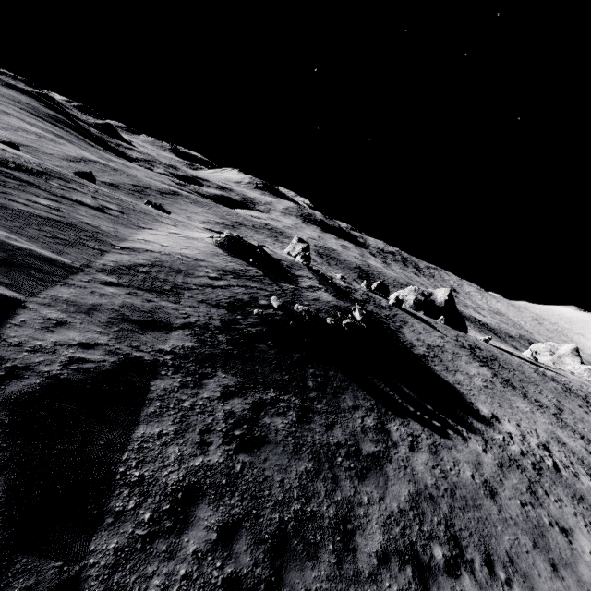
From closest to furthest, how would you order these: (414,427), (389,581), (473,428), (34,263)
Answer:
(389,581) → (34,263) → (414,427) → (473,428)

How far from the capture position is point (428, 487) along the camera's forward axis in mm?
10641

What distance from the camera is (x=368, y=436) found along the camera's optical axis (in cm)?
1171

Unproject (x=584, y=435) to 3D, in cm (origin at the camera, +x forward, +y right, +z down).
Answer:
(2441, 2383, 1155)

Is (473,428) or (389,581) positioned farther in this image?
(473,428)

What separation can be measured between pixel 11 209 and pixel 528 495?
2546 centimetres

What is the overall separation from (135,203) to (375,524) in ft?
90.7

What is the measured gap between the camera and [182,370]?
9.51m

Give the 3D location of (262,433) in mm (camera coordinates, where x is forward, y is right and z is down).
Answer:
(8734, -969, 4081)

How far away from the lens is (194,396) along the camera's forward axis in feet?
28.5

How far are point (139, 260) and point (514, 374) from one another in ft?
132

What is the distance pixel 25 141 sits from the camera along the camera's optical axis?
58.0 metres

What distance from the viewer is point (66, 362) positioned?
275 inches

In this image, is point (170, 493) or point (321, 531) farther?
point (321, 531)

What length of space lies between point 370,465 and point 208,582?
22.0ft

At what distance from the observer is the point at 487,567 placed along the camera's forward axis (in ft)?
28.1

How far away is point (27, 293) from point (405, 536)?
12.8m

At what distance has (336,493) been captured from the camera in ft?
27.2

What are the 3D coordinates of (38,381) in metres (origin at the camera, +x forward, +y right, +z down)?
(6.05, -5.26, 1.77)

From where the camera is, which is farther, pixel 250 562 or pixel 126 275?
pixel 126 275

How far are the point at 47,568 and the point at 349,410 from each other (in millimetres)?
10528

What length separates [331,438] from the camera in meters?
10.5

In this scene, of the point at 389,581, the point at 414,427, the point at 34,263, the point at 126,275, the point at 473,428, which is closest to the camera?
the point at 389,581
